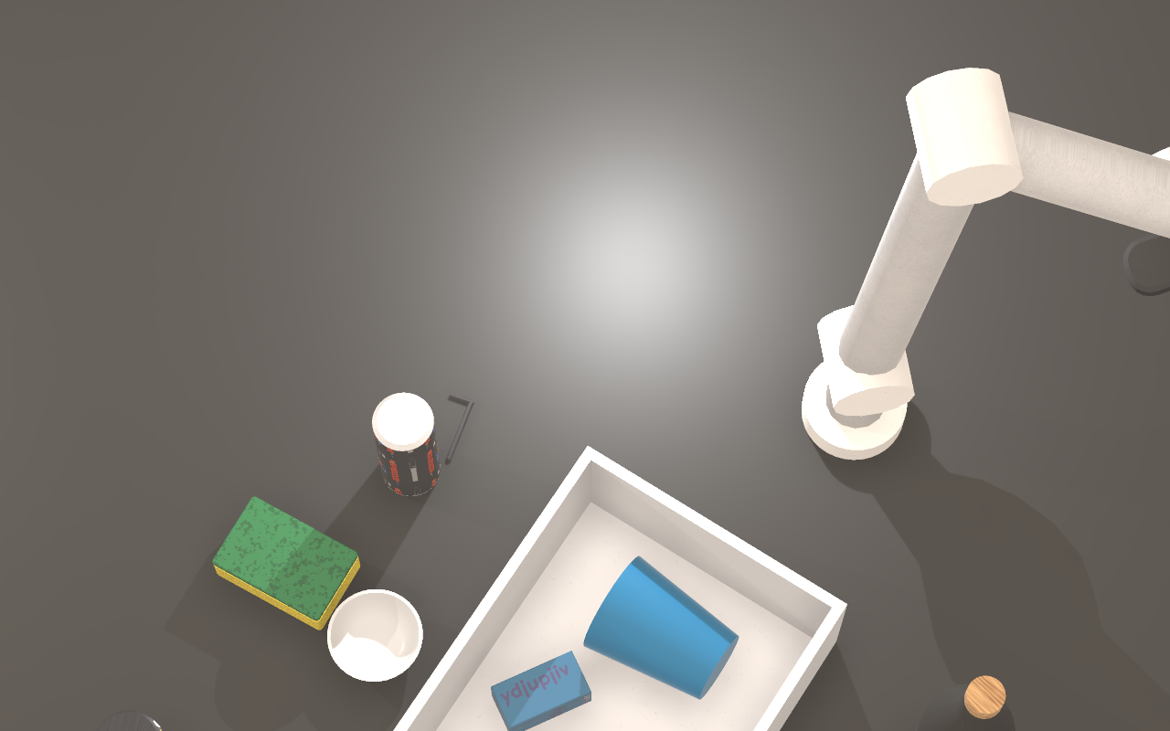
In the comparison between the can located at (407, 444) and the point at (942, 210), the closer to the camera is the point at (942, 210).
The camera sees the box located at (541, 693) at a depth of 8.4 ft.
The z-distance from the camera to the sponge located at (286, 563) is 8.6 ft.
